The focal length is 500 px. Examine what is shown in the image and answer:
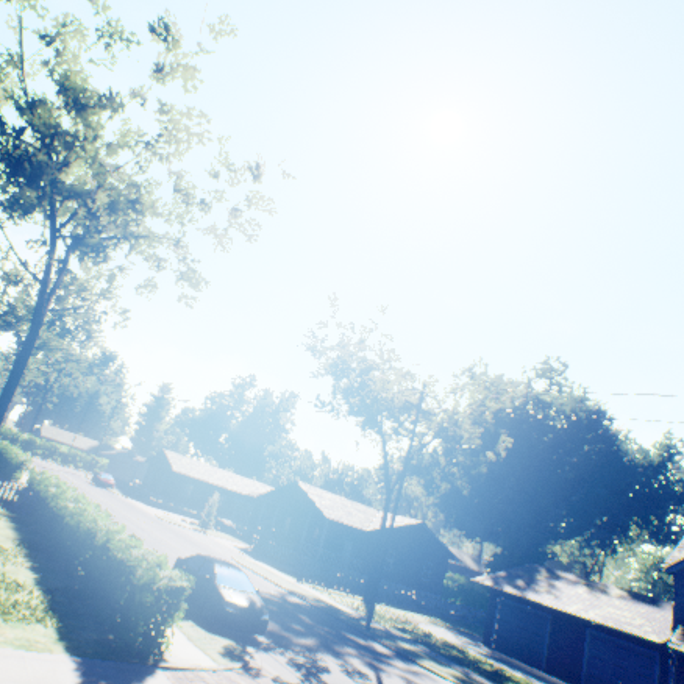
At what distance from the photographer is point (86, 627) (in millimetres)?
11428

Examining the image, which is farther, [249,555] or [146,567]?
[249,555]

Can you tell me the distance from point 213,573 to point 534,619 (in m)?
23.0

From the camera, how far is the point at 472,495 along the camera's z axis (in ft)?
193

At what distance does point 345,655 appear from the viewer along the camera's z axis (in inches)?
683

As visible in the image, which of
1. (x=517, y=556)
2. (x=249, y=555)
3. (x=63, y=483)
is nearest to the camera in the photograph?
(x=63, y=483)

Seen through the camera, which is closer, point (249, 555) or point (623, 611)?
point (623, 611)

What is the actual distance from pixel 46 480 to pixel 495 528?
1976 inches

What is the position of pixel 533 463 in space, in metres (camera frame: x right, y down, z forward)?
(20.41, 13.21, 55.98)

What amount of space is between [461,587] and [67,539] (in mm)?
49885

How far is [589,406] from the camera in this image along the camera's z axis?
5922 cm

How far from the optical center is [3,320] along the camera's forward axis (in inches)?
2350

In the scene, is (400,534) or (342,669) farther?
(400,534)

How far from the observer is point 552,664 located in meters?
28.9

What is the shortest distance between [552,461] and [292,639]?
4723cm

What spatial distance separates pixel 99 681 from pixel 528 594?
28141 millimetres

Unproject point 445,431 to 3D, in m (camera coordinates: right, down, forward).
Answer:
(7.38, 6.61, 37.18)

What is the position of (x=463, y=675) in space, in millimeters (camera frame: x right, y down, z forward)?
(4662, 13178, 20157)

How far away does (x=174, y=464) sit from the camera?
61.5 meters

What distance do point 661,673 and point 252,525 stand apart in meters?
40.7

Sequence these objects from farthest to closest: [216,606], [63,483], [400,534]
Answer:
[400,534] > [63,483] > [216,606]

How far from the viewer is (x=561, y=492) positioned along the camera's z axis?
5606 centimetres

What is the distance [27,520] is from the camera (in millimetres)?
21925
